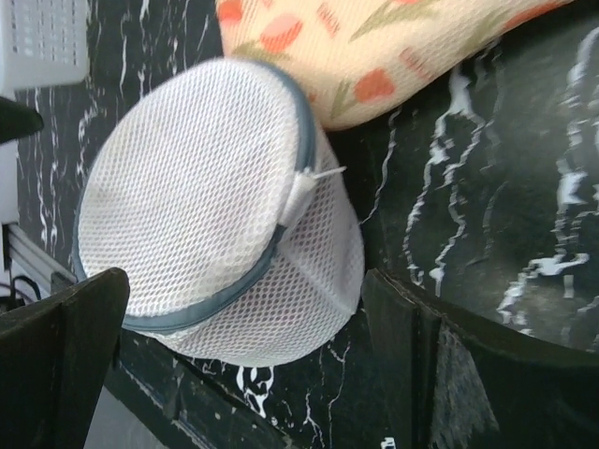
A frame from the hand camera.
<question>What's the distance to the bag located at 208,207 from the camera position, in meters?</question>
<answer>It's 0.197 meters away.</answer>
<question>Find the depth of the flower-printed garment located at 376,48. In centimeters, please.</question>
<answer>20.0 centimeters, roughly.</answer>
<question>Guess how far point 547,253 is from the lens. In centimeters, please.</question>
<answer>Estimated at 21.1 centimeters.</answer>
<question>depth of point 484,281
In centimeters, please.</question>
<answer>Depth: 23.0 centimeters.</answer>
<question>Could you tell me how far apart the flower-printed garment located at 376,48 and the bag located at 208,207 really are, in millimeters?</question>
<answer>Best guess: 113 millimeters.</answer>
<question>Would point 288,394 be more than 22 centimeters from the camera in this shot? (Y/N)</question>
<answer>Y</answer>
